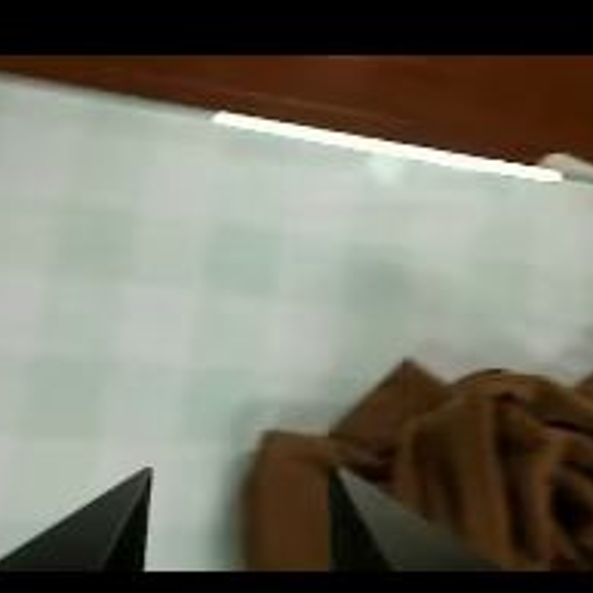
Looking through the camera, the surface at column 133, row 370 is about thirty-five centimetres away.
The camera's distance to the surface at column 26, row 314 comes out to thirty-four centimetres.
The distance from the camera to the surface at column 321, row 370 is thirty-nine centimetres.
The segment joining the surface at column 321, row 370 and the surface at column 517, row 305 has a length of thirteen centimetres.
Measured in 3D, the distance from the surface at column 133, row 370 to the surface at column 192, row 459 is five centimetres.
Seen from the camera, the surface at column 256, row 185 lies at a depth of forty centimetres.
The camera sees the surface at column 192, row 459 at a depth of thirty-five centimetres.
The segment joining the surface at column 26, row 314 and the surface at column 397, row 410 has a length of twenty centimetres.
